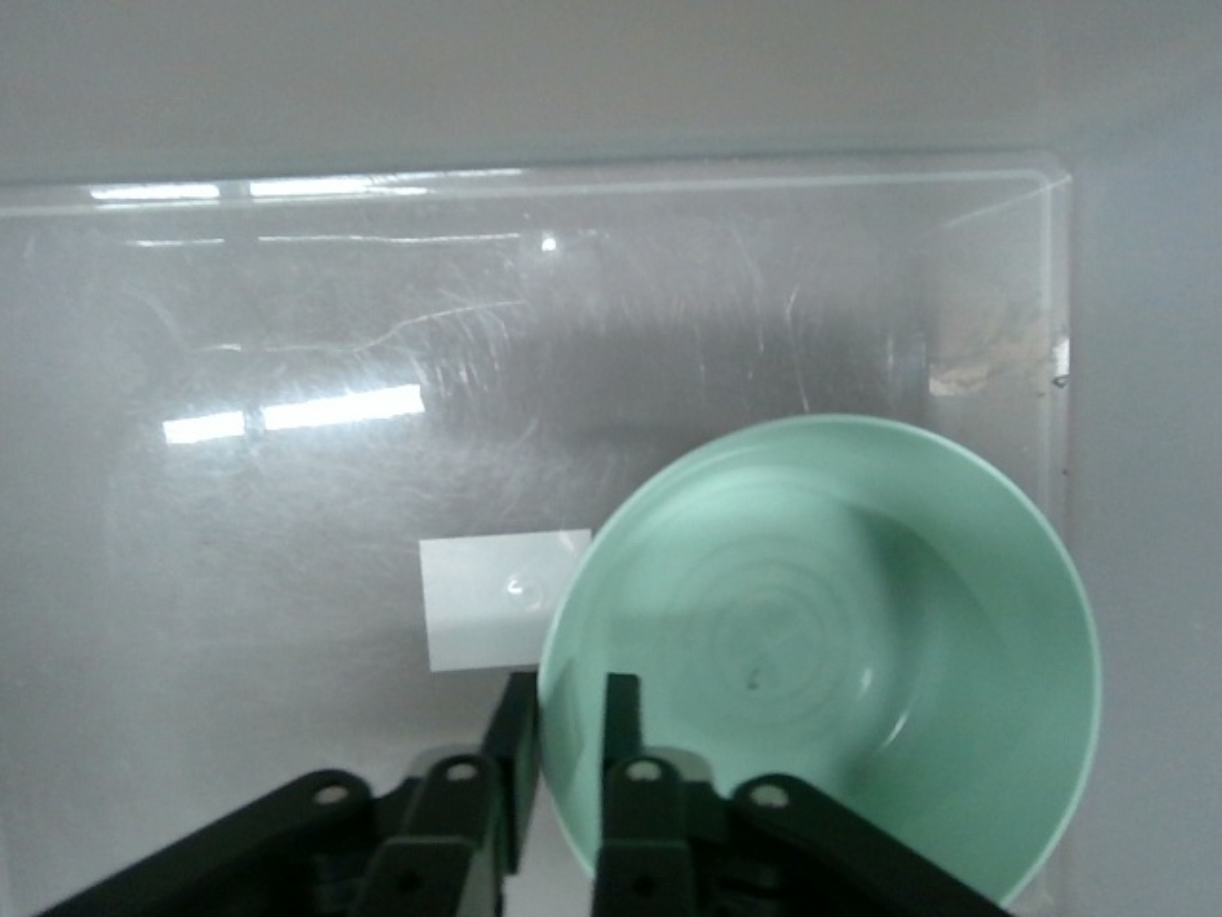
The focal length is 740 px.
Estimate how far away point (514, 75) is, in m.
0.15
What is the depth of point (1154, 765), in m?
0.19
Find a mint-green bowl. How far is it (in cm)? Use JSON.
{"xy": [842, 610], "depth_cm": 19.8}
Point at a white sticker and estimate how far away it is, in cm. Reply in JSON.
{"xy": [493, 587], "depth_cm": 19.6}
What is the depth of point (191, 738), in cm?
19.5
